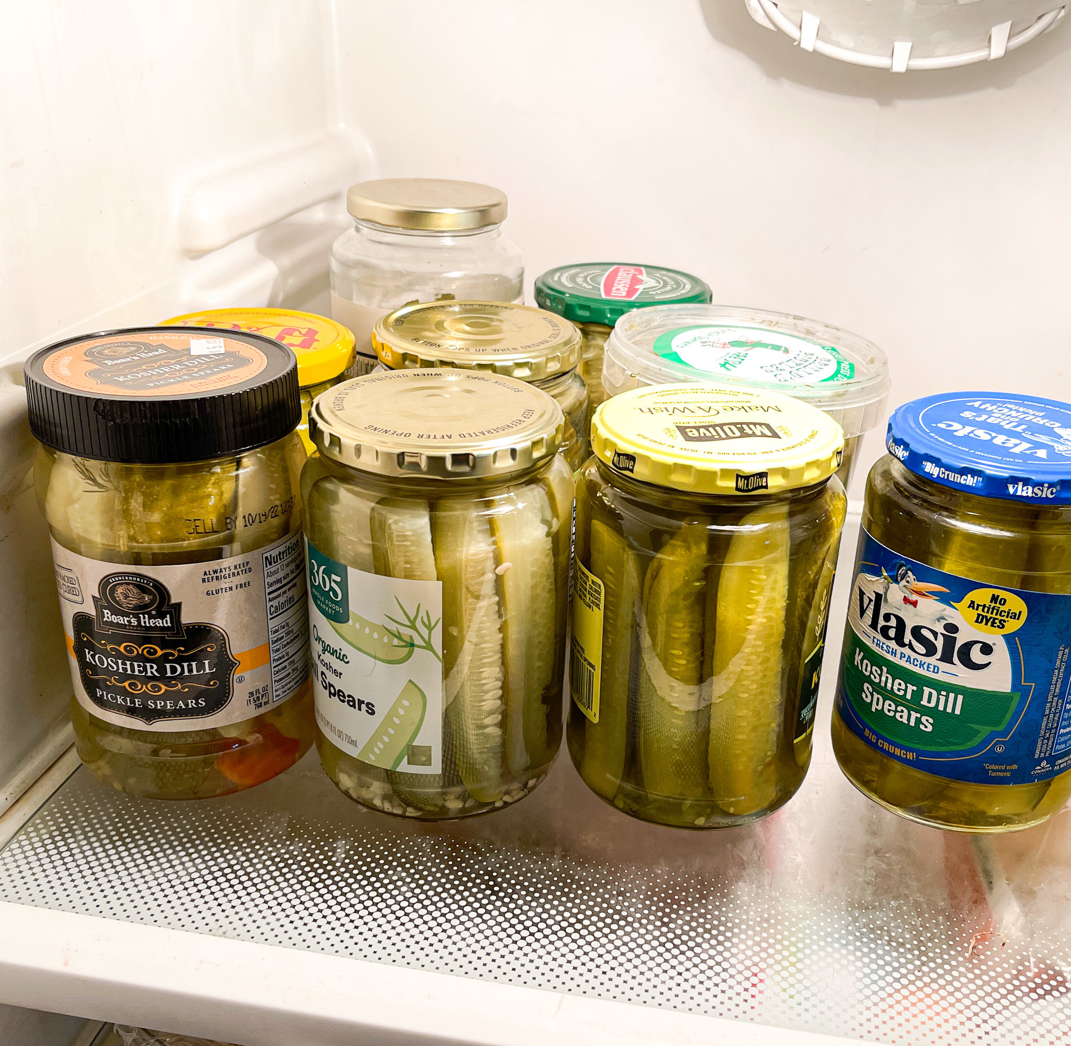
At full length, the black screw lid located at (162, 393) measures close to 0.093 meters.
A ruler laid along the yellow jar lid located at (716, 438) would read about 0.083 meters.
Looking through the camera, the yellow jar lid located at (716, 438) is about 0.497 meters away.
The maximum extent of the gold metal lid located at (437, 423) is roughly 0.085 meters.
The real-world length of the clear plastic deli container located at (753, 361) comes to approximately 0.116 meters.
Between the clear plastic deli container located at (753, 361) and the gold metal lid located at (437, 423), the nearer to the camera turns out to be the gold metal lid.
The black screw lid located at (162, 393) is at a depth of 0.505 meters.
